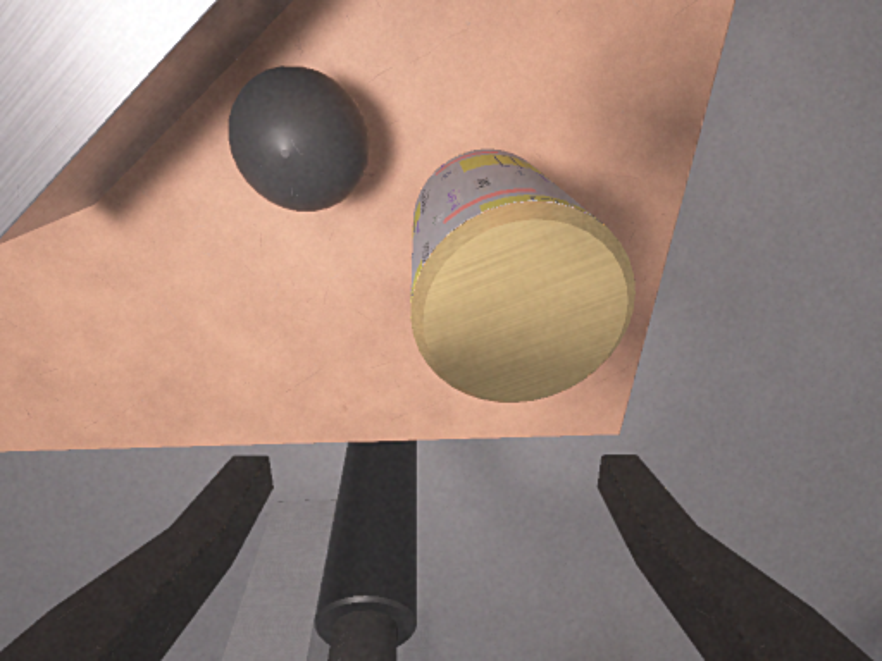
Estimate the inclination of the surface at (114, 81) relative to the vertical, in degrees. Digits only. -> 90
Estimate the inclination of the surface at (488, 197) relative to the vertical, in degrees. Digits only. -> 0
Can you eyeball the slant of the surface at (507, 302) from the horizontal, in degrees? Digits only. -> 0
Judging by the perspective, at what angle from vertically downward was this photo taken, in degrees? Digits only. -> 30
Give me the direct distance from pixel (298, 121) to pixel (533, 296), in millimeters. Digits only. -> 106
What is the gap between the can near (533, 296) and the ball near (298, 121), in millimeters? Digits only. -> 28
